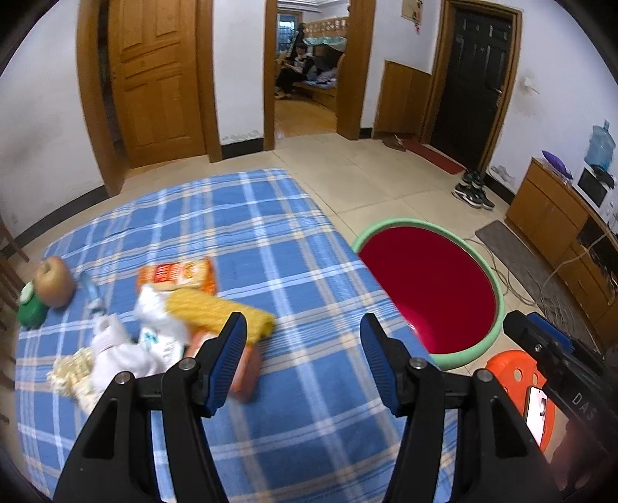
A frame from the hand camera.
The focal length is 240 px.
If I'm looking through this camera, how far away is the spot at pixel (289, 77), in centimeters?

roughly 340 centimeters

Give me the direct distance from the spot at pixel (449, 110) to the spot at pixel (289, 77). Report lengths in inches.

roughly 113 inches

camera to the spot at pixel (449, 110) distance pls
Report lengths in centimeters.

roughly 195 centimeters

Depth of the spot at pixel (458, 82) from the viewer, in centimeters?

roughly 165 centimeters

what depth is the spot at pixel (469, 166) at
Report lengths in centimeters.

roughly 200 centimeters

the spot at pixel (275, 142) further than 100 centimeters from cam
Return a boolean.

true

